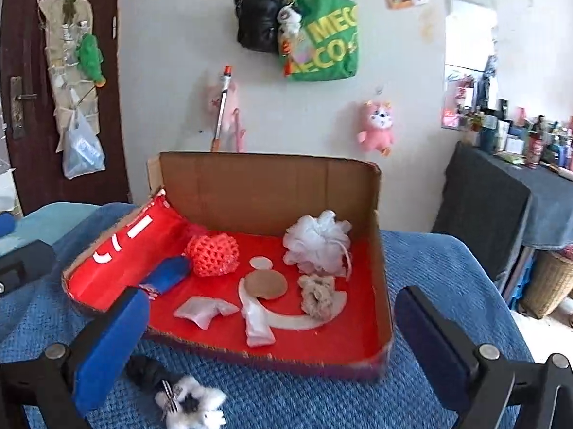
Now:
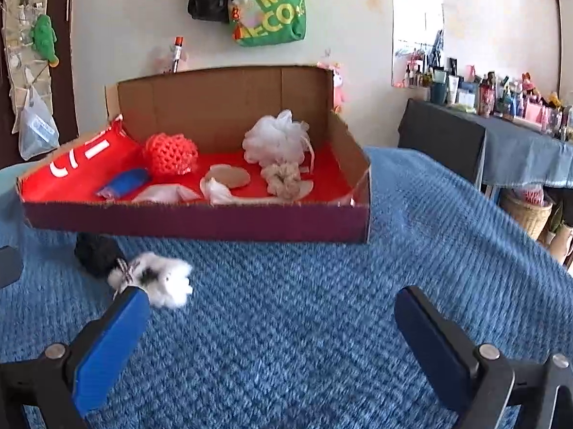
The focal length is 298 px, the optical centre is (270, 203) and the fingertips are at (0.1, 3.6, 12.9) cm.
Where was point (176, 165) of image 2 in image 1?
[217, 268]
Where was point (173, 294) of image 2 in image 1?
[210, 425]
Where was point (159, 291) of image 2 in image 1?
[199, 423]
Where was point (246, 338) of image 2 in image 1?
out of view
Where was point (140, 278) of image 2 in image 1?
[183, 404]
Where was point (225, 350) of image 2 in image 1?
out of view
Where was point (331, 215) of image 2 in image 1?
[350, 371]
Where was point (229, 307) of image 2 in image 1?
out of view
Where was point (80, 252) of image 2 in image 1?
[130, 371]
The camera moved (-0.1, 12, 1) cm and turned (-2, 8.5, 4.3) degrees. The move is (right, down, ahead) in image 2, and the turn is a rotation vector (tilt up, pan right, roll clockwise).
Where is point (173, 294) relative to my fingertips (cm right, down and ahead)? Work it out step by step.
Same point in image 1: (210, 425)
Lens distortion: too large to triangulate
Depth ≈ 17.5 cm
Right of the camera ≈ -6.1 cm
Down from the camera ≈ 5.8 cm
Offset = (right, down, depth) - fingertips = (-6.1, 5.8, 17.5) - (0.1, 3.6, 12.9) = (-6.2, 2.2, 4.6) cm
If I closed now, would that point be between the fingertips? no
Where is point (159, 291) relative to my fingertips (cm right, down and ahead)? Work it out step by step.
Same point in image 1: (199, 423)
Lens distortion: too large to triangulate
Depth ≈ 17.4 cm
Right of the camera ≈ -7.0 cm
Down from the camera ≈ 5.6 cm
Offset = (right, down, depth) - fingertips = (-7.0, 5.6, 17.4) - (0.1, 3.6, 12.9) = (-7.1, 2.0, 4.5) cm
If I closed now, would that point be between the fingertips? no
